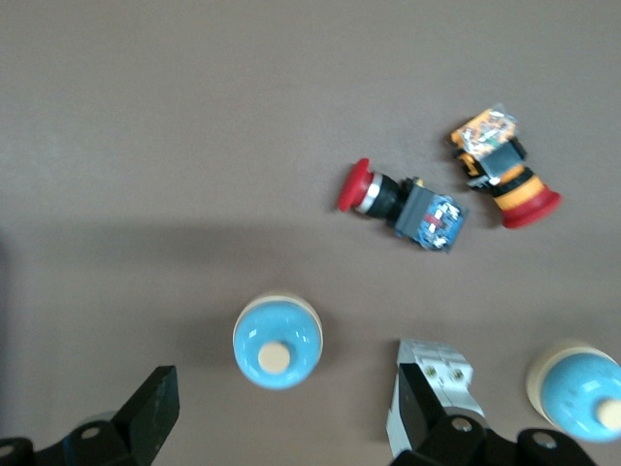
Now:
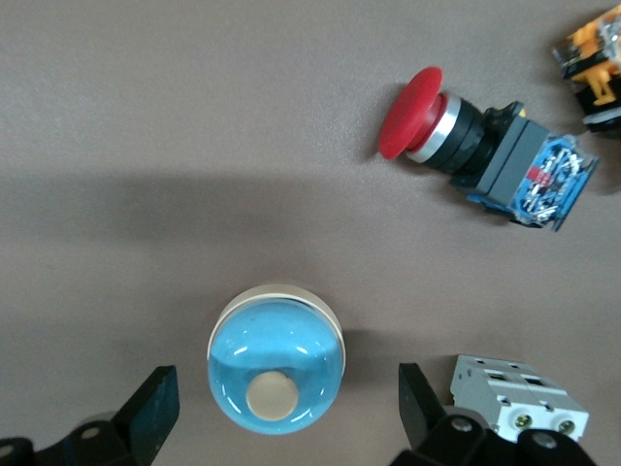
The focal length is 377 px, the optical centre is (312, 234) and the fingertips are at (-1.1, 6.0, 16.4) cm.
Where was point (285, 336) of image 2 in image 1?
[283, 322]
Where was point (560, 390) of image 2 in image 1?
[460, 357]
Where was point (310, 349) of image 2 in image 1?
[298, 329]
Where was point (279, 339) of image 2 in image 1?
[279, 324]
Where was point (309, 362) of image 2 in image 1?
[298, 338]
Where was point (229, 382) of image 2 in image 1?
[247, 351]
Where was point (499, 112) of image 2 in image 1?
[410, 181]
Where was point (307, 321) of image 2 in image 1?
[296, 313]
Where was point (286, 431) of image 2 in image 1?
[284, 383]
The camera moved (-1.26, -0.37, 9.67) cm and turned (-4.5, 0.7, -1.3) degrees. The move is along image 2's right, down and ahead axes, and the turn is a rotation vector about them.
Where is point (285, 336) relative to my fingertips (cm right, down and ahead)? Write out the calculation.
Match in image 1: (283, 322)
Lens distortion: small
Corrected for the turn = (283, 322) rotated by (4.5, -0.7, 1.3) degrees = (277, 291)
Disparity in y = 291 - 336 = -45 px
Pixels from centre = 291 - 234 = 57 px
Depth = (focal length × move down - pixels from centre × move ahead) / disparity = (377 × (-0.37) - 57 × 9.67) / (-45) = (-139.49 - 551.19) / (-45) = -690.68 / (-45) = 15.3 cm
Right of the camera = (x - centre x) × depth / focal length = (285 - 312) × 15.3 / 377 = -1.1 cm
Down from the camera = (y - centre y) × depth / focal length = (336 - 234) × 15.3 / 377 = 4.1 cm
Offset = (right, down, depth) - fingertips = (-1.1, 4.1, 15.3) - (-1.1, 6.0, 16.4) = (0.0, -1.9, -1.1) cm
Between the fingers? no
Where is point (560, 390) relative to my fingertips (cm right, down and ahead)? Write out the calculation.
Match in image 1: (460, 357)
Lens distortion: small
Corrected for the turn = (460, 357) rotated by (4.5, -0.7, 1.3) degrees = (449, 328)
Disparity in x = 449 - 560 = -111 px
Pixels from centre = 449 - 312 = 137 px
Depth = (focal length × move right - pixels from centre × move ahead) / disparity = (377 × (-1.26) - 137 × 9.67) / (-111) = (-475.02 - 1324.79) / (-111) = -1799.81 / (-111) = 16.2 cm
Right of the camera ≈ 10.8 cm
Down from the camera ≈ 6.8 cm
Offset = (right, down, depth) - fingertips = (10.8, 6.8, 16.2) - (-1.1, 6.0, 16.4) = (11.9, 0.8, -0.2) cm
Between the fingers? no
